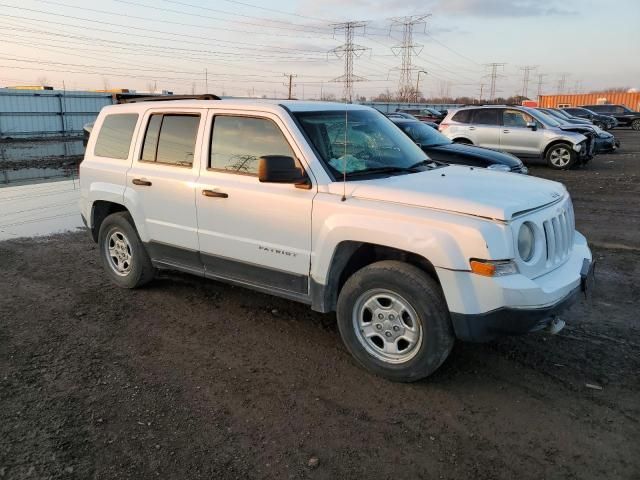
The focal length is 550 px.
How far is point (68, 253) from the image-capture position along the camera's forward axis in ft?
23.9

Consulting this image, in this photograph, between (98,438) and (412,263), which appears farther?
(412,263)

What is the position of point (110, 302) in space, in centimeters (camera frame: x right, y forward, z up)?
(-211, 553, -63)

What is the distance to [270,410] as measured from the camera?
11.7ft

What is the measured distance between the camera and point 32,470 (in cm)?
300

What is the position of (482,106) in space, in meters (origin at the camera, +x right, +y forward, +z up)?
(5.00, 16.94, 4.11)

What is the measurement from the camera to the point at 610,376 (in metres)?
3.94

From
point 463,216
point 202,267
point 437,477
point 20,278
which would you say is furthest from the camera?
point 20,278

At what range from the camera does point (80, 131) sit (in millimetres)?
29656

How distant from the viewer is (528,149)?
1636cm

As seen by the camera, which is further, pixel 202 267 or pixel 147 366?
pixel 202 267

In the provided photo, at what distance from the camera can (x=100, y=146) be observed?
5.99 meters

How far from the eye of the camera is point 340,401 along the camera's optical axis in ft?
12.0

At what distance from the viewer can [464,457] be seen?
10.1 feet

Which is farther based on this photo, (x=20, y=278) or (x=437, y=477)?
(x=20, y=278)

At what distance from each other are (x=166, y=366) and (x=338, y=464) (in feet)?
5.67

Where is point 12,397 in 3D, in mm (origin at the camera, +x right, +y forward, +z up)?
(-2091, 3744, -1071)

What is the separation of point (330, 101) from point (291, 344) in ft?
8.05

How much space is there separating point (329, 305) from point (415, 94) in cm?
6933

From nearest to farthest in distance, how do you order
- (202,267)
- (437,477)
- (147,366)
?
1. (437,477)
2. (147,366)
3. (202,267)

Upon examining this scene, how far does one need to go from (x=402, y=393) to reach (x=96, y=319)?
2975 mm

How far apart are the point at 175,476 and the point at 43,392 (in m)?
1.45

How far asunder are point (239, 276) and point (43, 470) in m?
2.15
